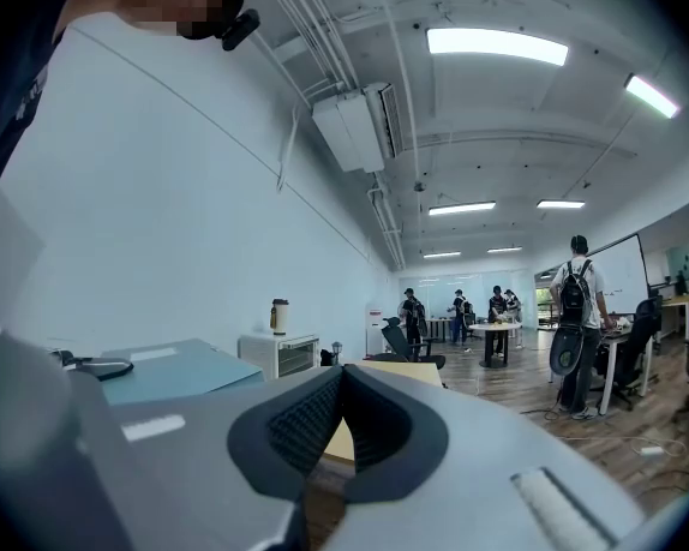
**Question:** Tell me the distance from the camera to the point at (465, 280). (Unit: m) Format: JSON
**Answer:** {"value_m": 4.53}

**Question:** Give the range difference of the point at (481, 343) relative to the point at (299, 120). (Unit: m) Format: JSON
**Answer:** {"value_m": 2.60}

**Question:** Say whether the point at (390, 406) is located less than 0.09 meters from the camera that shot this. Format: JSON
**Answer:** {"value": true}

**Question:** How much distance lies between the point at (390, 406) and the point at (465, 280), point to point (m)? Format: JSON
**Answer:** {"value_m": 5.58}

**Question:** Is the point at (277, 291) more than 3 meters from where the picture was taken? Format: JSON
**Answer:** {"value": false}

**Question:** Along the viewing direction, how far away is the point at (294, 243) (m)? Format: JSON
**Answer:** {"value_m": 1.53}

